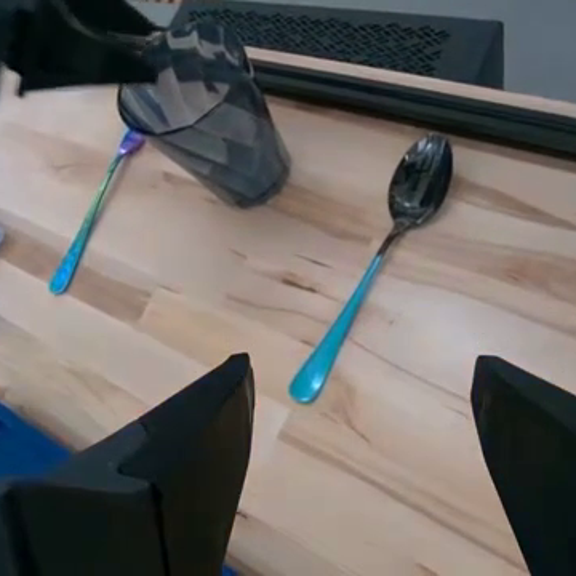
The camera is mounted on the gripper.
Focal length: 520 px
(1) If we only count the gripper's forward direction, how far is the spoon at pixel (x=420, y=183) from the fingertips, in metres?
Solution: I'd say 0.268 m.
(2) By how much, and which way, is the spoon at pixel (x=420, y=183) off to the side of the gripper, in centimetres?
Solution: It's 5.7 cm to the right.
